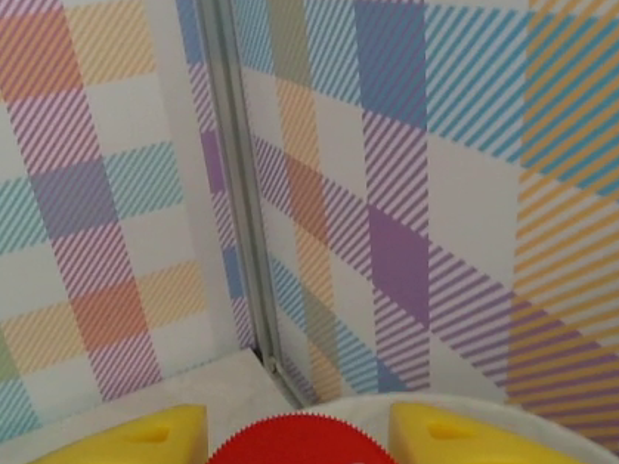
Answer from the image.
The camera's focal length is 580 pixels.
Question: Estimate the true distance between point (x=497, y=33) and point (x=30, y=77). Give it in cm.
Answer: 51.8 cm.

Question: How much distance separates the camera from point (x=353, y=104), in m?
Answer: 0.495 m.

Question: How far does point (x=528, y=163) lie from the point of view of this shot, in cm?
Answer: 33.8 cm.

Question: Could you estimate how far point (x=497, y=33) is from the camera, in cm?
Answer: 32.8 cm.

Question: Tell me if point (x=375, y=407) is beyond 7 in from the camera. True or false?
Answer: True.

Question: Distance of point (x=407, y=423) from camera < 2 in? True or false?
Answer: False.

